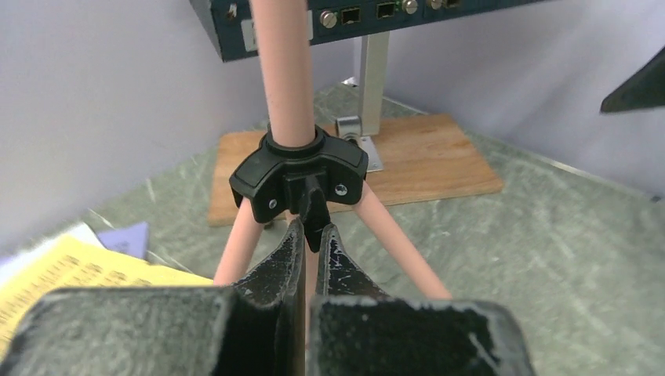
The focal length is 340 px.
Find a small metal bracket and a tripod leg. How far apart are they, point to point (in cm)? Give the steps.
Small metal bracket: at (350, 123), depth ≈ 51.9 cm
Tripod leg: at (245, 230), depth ≈ 14.6 cm
Difference across the image ≈ 13.6 cm
Depth difference = 51.9 - 14.6 = 37.3 cm
Straight-line distance = √(difference across the image² + depth difference²) = √(13.6² + 37.3²) = 39.7 cm
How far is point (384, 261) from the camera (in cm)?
42.7
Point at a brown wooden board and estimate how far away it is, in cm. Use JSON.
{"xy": [437, 168], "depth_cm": 54.1}
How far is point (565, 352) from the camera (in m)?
0.339
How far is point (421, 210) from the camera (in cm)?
49.2
